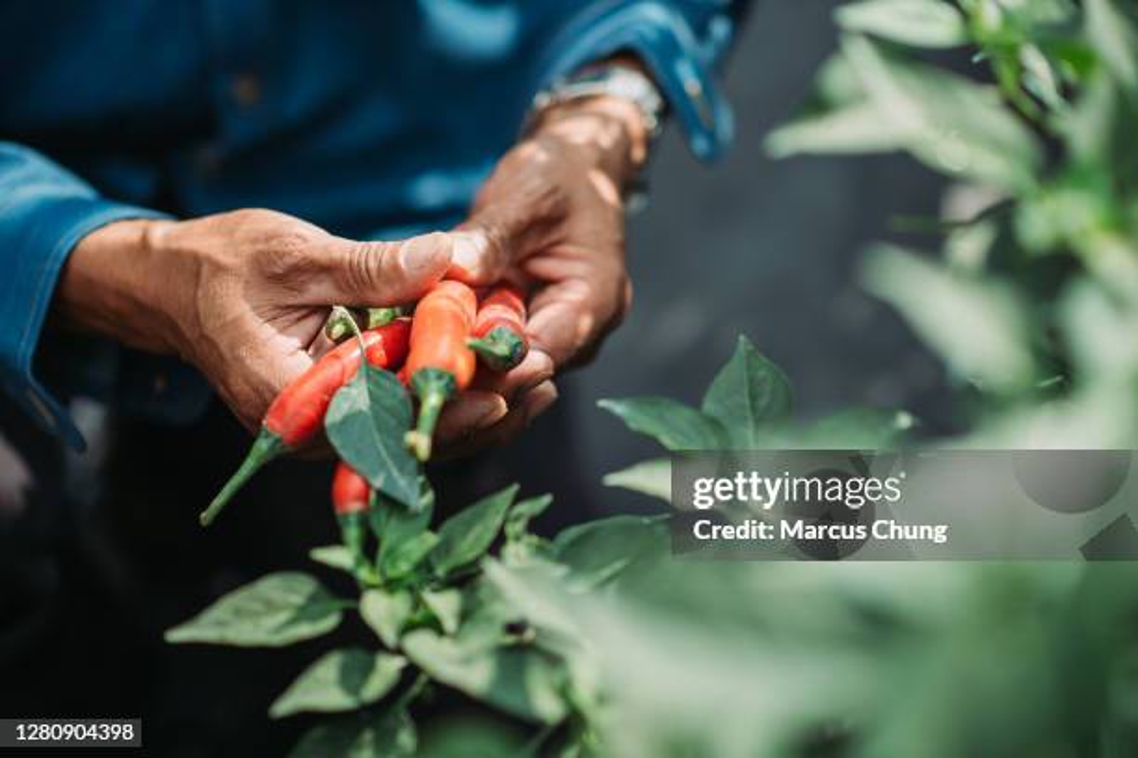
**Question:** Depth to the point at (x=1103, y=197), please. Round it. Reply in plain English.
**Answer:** The depth is 44 cm.

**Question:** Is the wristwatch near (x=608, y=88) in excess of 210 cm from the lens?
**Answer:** No.

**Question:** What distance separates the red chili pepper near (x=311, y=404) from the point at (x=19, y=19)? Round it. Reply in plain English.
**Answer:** Straight line: 30 cm.

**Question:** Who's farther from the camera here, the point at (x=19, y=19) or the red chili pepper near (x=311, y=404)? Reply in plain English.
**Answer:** That's the point at (x=19, y=19).

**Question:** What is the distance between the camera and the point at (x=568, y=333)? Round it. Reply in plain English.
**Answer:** About 73 cm from the camera.

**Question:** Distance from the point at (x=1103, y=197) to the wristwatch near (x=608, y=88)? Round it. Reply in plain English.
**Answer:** They're about 46 cm apart.

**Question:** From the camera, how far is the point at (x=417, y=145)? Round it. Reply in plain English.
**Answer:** Around 87 cm.

